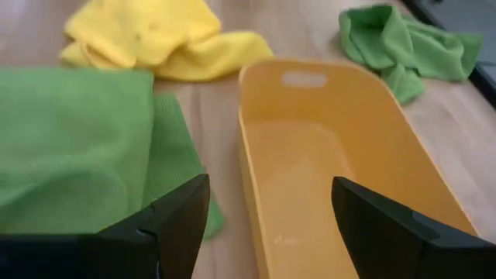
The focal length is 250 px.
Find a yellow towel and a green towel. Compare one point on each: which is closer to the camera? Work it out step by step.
Yellow towel: pixel (156, 35), depth: about 24.9 cm
Green towel: pixel (401, 47), depth: about 39.0 cm
Comparison: 24.9 < 39.0
Answer: yellow towel
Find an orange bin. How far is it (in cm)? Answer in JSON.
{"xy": [326, 129], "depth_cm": 28.1}
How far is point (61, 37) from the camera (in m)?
0.270
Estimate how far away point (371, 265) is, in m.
0.078
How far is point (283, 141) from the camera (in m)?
0.259
